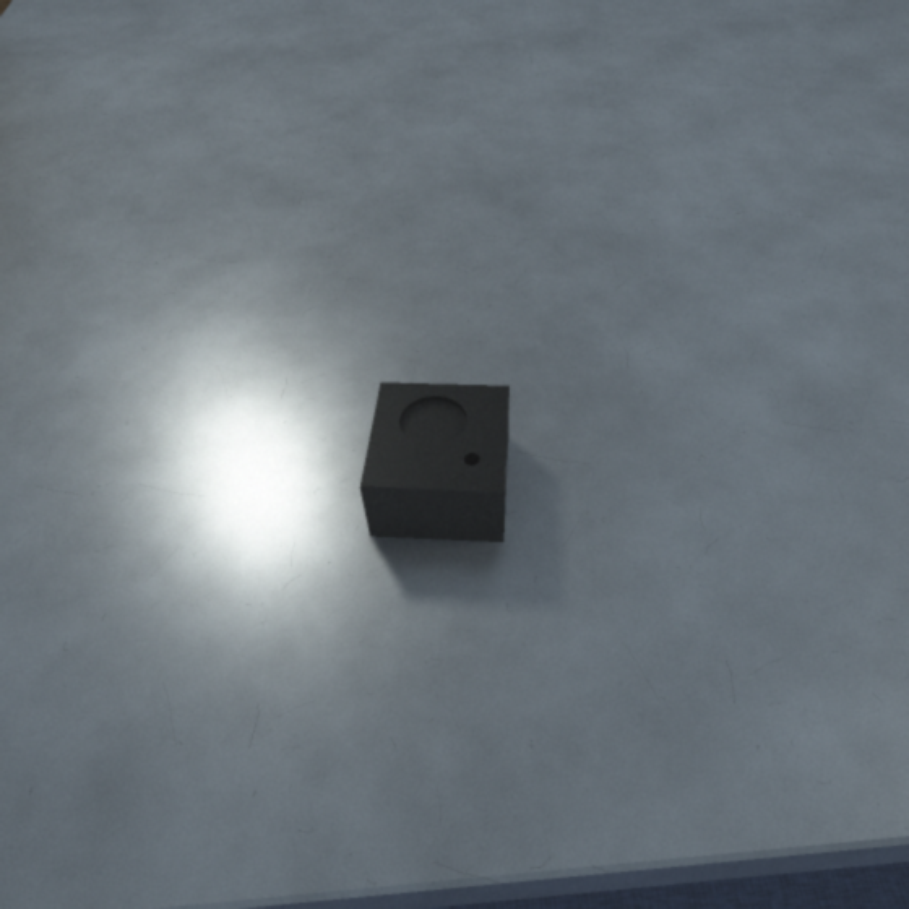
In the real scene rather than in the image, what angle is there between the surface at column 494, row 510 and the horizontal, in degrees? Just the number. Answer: 90
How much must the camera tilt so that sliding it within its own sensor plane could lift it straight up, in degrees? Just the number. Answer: 50
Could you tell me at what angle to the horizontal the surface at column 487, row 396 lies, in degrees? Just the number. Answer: 0
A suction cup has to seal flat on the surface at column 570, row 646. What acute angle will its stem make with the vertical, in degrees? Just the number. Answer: 0
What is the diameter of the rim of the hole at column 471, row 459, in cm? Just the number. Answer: 0.7
